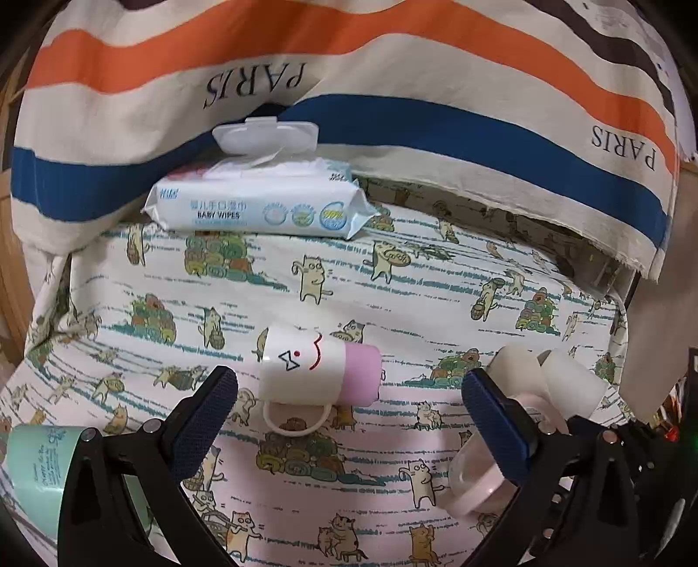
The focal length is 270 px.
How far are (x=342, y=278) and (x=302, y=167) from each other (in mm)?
112

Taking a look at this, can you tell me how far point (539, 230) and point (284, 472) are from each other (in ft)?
1.811

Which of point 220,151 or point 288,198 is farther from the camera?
point 220,151

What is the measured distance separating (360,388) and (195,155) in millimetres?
287

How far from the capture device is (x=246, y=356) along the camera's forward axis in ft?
0.943

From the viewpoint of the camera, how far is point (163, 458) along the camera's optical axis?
50 millimetres

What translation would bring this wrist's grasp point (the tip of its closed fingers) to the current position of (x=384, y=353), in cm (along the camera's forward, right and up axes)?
(17.5, 4.4, -3.8)

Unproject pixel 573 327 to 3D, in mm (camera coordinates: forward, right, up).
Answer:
(314, 362, -58)

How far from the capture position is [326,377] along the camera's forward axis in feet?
0.722

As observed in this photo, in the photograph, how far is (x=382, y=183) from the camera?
36.3 centimetres

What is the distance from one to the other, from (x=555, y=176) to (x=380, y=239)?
10.22 inches

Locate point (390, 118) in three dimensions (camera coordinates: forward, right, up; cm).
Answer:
(24.6, 4.7, 18.8)

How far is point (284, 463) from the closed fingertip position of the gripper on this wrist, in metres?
0.136

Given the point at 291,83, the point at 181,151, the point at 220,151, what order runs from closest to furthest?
the point at 181,151 < the point at 291,83 < the point at 220,151

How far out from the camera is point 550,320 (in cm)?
30.2

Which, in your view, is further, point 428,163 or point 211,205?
point 428,163

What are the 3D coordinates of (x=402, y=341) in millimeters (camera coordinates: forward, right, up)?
(295, 62, -57)

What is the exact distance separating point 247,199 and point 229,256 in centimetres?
6.6

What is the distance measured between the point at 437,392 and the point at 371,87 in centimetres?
35.2

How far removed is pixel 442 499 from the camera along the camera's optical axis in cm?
17.2

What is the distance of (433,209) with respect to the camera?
38.5 centimetres

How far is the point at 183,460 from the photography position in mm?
57

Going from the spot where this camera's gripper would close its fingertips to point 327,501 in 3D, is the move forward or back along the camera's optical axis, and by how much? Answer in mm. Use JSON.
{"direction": "forward", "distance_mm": 33}

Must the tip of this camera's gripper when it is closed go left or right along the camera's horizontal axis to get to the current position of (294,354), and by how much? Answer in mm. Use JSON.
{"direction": "left", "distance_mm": 44}

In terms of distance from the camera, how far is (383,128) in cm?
25.6

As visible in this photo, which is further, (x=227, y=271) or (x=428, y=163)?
(x=428, y=163)

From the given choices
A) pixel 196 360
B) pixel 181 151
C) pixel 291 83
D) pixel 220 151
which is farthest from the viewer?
pixel 196 360
